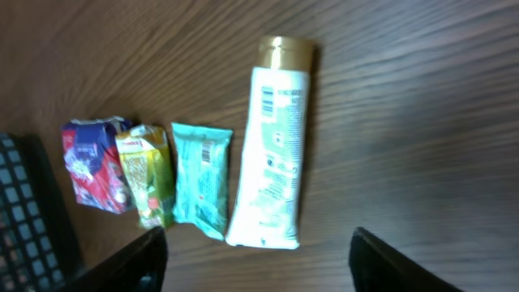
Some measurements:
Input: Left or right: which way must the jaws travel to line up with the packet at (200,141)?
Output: Left
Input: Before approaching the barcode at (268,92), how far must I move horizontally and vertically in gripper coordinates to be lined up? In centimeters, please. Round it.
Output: 1 centimeter to the right / 2 centimeters up
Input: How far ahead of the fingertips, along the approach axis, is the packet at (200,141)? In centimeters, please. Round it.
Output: 20 centimeters
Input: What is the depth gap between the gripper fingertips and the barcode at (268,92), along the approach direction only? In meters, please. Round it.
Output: 0.14 meters
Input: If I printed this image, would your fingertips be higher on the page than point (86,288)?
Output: Yes
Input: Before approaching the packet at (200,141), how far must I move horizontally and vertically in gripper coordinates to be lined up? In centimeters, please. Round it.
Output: 6 centimeters left / 5 centimeters down
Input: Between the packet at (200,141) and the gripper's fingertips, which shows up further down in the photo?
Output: The gripper's fingertips
